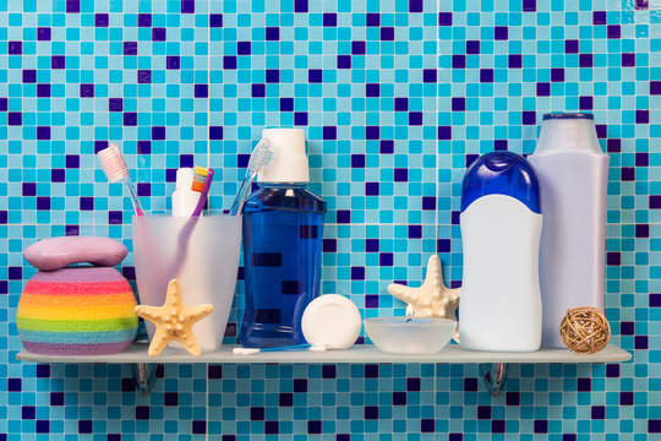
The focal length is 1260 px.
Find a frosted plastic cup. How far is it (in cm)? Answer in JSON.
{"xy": [190, 266], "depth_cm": 107.3}
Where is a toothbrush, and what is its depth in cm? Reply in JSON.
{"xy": [192, 221], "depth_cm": 107.1}
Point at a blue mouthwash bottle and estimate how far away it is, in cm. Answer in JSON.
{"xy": [280, 246], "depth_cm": 110.5}
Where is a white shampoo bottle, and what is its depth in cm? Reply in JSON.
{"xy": [571, 217], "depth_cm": 108.9}
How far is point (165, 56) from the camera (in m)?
1.15
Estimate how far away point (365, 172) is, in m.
1.15
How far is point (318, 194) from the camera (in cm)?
115.3
